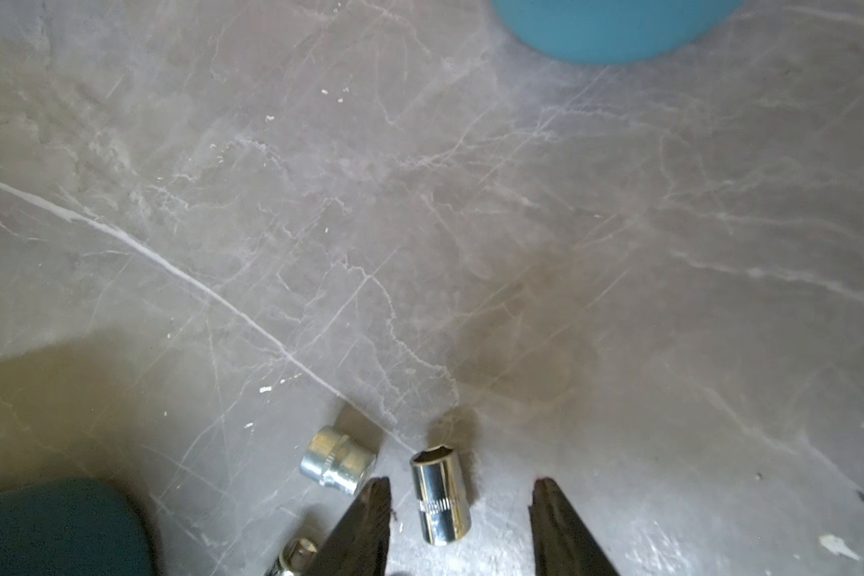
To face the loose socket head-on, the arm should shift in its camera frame down.
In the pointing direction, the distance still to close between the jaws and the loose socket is 0.4 inches.
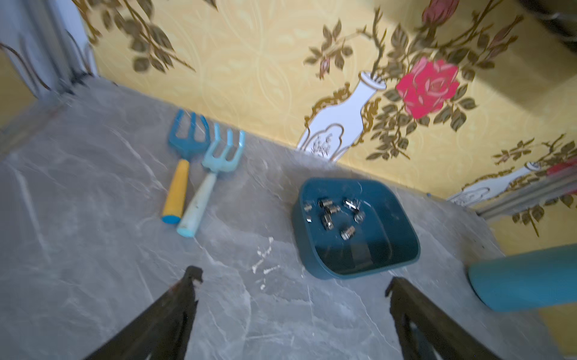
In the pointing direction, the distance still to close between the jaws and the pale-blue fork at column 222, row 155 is 12.0 inches.
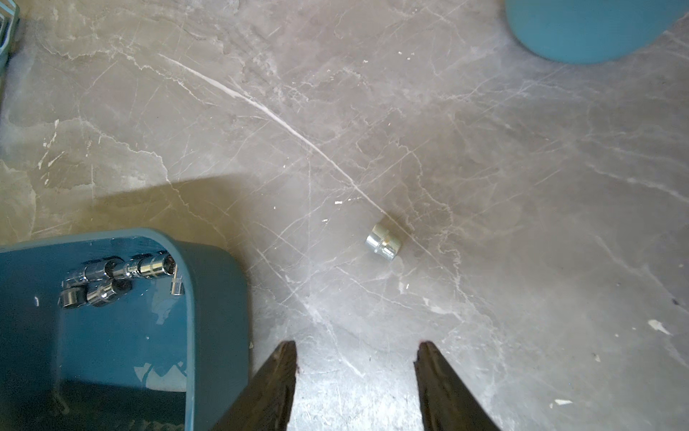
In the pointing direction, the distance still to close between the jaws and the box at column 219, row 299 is 2.5 inches.
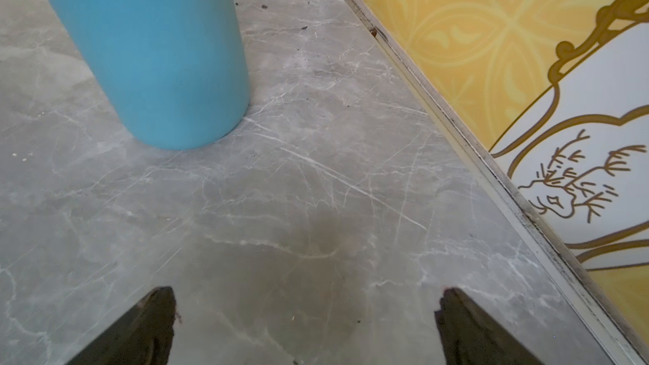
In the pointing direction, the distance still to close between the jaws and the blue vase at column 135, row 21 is 3.4 inches.
